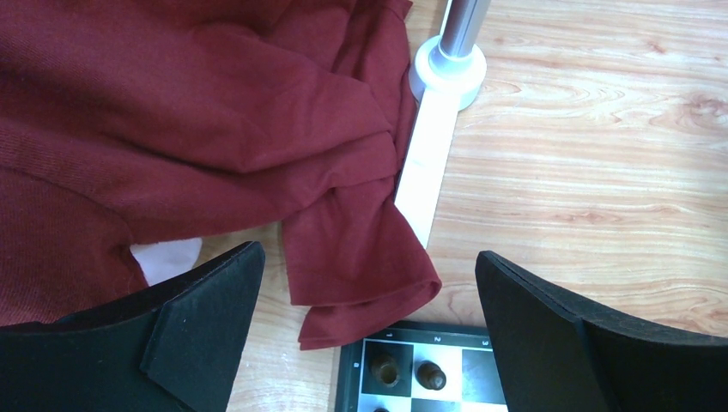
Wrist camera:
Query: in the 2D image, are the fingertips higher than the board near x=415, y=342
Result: yes
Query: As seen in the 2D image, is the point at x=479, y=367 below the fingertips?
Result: yes
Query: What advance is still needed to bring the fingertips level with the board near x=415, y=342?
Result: 0.007 m
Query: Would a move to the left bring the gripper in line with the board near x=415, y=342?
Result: no
